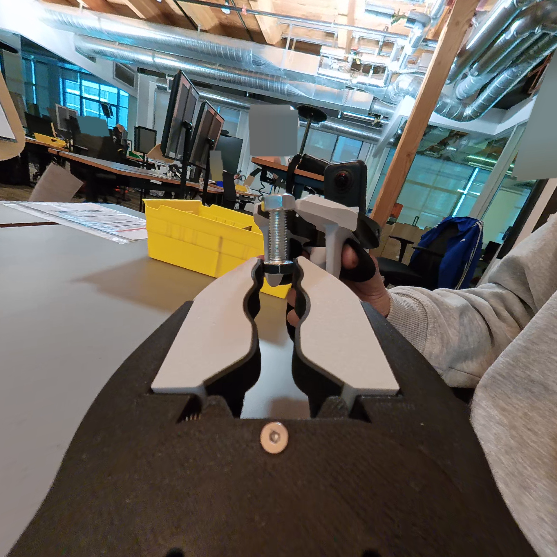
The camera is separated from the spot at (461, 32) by 207 centimetres.
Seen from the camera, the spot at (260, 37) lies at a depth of 428 centimetres.
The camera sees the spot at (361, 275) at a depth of 18 centimetres.
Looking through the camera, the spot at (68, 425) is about 15 centimetres away.
